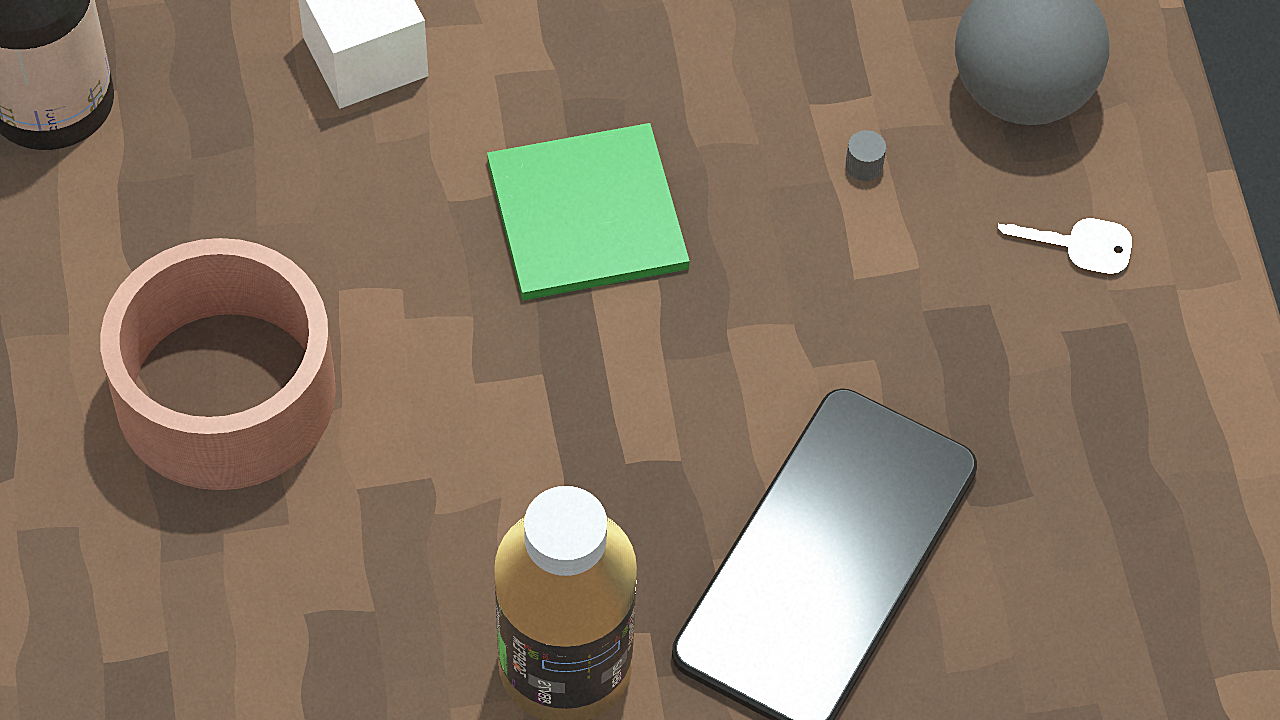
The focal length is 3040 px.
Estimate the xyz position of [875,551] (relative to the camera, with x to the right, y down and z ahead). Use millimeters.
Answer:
(95, 77, 1226)

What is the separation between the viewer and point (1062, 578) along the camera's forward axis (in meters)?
1.231

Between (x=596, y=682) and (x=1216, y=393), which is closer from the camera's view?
(x=596, y=682)

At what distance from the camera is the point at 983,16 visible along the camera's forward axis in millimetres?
1300

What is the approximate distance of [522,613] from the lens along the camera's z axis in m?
1.122

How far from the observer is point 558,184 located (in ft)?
4.306

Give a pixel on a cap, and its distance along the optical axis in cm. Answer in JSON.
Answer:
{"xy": [865, 155], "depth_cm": 131.3}

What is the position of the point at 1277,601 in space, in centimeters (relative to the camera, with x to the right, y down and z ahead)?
(25.7, 9.8, 122.8)

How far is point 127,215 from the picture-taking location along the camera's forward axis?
4.290 feet

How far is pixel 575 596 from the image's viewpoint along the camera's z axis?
1113 millimetres

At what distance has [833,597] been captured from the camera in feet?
3.987

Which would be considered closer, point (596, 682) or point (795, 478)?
point (596, 682)

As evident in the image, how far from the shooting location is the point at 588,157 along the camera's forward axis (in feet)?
4.330

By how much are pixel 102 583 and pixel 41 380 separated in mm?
99

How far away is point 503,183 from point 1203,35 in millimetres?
1331

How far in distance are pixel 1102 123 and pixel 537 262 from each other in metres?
0.261

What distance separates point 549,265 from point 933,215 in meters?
0.169

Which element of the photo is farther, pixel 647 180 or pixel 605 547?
pixel 647 180
